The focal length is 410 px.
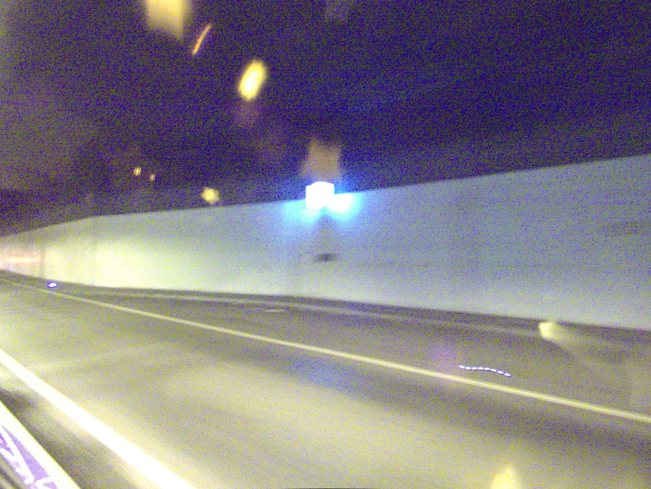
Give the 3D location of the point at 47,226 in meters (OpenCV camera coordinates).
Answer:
(-15.03, -0.93, 22.26)

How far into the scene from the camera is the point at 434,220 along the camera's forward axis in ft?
29.4

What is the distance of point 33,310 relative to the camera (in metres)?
10.4

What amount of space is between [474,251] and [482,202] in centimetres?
98

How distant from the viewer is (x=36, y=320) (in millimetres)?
8872

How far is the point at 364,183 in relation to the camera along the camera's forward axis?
10.3m

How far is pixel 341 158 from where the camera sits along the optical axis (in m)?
10.8

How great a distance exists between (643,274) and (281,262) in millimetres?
8615

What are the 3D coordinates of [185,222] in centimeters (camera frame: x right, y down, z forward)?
(-485, -73, 1420)

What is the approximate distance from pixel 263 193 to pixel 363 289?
455 centimetres

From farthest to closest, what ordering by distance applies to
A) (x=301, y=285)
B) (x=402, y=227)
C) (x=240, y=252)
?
1. (x=240, y=252)
2. (x=301, y=285)
3. (x=402, y=227)

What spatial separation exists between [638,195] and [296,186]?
26.7 feet

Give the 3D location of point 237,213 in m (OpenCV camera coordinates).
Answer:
(-2.80, -0.96, 13.06)

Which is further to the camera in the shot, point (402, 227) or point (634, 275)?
point (402, 227)

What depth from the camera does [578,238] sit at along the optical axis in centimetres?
710

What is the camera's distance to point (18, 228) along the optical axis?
2871cm

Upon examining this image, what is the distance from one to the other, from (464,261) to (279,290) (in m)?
5.75

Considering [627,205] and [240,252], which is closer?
[627,205]

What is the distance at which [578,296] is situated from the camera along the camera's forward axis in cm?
708

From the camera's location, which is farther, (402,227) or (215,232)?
(215,232)

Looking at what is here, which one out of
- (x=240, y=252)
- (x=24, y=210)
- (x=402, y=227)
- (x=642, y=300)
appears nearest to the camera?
(x=642, y=300)

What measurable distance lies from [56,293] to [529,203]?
15379 mm

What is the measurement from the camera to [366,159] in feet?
33.8
